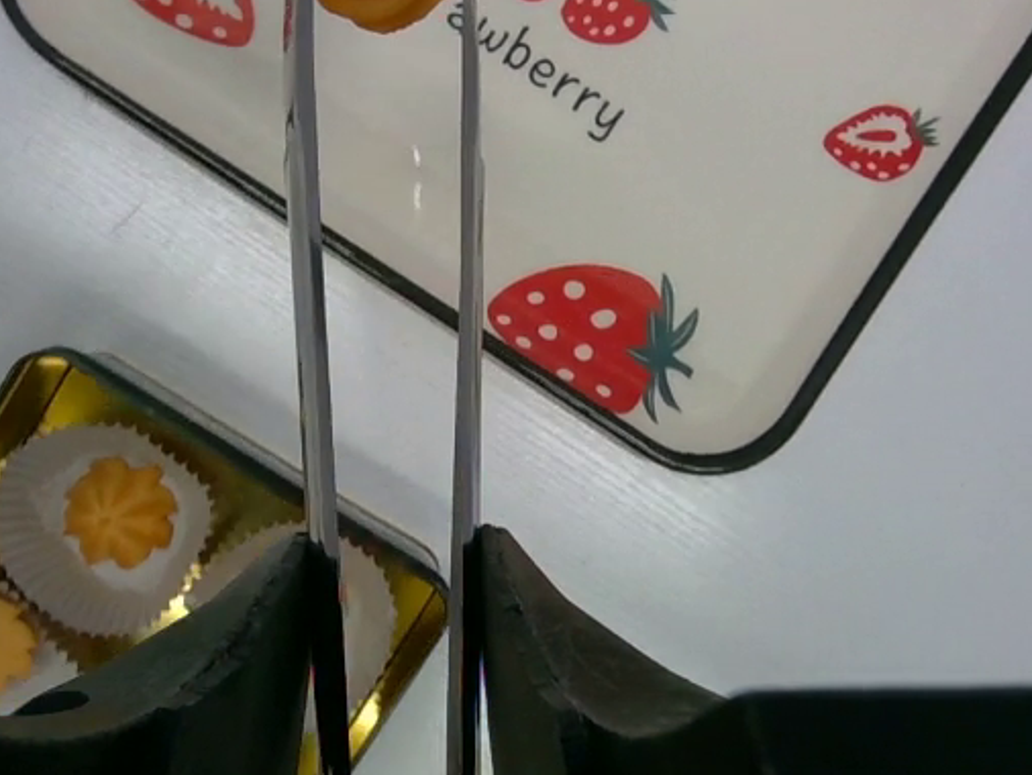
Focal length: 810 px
How far does the tray at (58, 388) lie from the point of view of this shot (millimetres)? Roughly is fine. Say it as you would aloud.
Answer:
two hundred seventy-five millimetres
Width of the printed strawberry at (592, 325) please. (Unit: millimetres) Roughly is fine. Say it as you would aloud.
Answer:
fifty-two millimetres
Tell me the distance from the camera to the printed strawberry at (592, 325). (Unit: millimetres) Roughly is fine. Say it as you would aloud.
Answer:
three hundred twenty-two millimetres
length the printed strawberry at (592, 325) please
(Unit: millimetres) Roughly is fine. Say it as you would aloud.
Answer:
seventy-eight millimetres
how far apart the printed strawberry at (592, 325) and the tray at (58, 388)
(Unit: millimetres) Roughly is fine. Say it as you would aloud.
Answer:
two hundred millimetres
